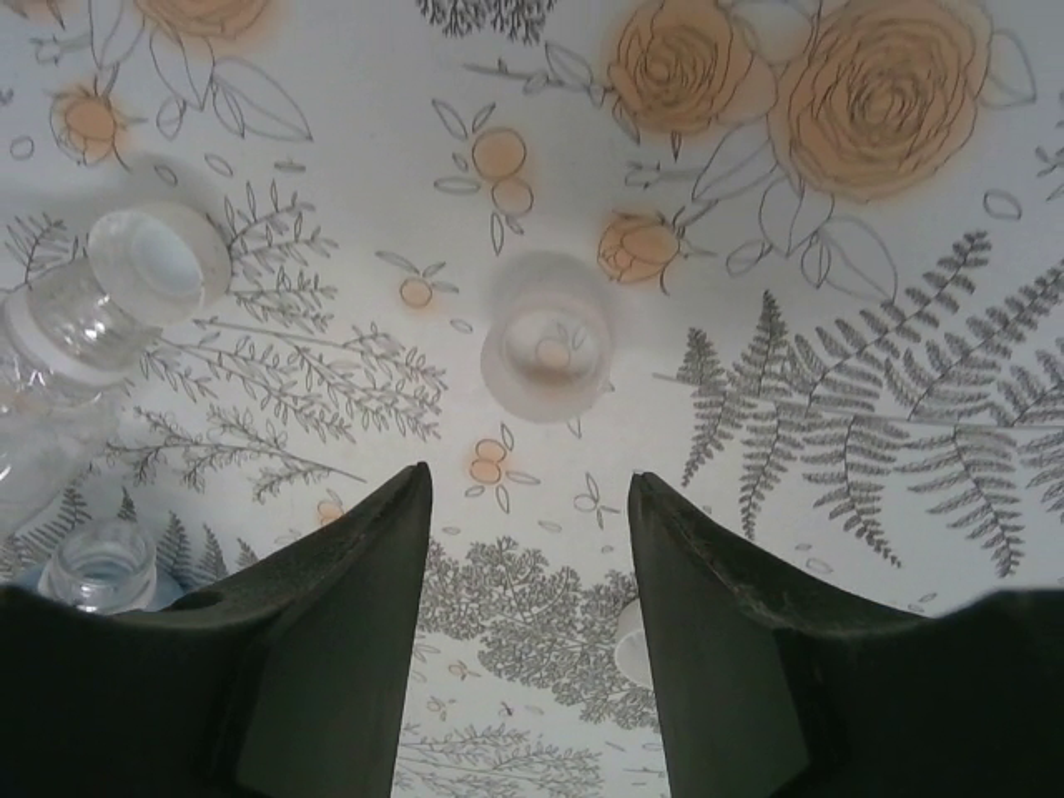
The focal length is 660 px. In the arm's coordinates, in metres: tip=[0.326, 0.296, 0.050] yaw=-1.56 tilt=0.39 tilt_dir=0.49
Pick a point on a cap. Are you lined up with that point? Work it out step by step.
Cap: pixel (547, 341)
Going straight down, the gripper lands at: (554, 399)
Gap right in the image ≈ -0.003 m
Gap up in the image ≈ 0.017 m
Image right, in the arm's axes = (cos(yaw), sin(yaw)) = (cos(-1.56), sin(-1.56)) = (0.011, -1.000)
Image up, in the arm's axes = (-sin(yaw), cos(yaw)) = (1.000, 0.011)
Move = gap right · image right + gap up · image up = -0.003 · (0.011, -1.000) + 0.017 · (1.000, 0.011) = (0.017, 0.003) m
Goal = tip + move = (0.326, 0.296) + (0.017, 0.003) = (0.343, 0.299) m
Length of the move = √(0.017² + 0.003²) = 0.017 m
Lined up (within 0.02 m)? 0.017 < 0.02, so yes
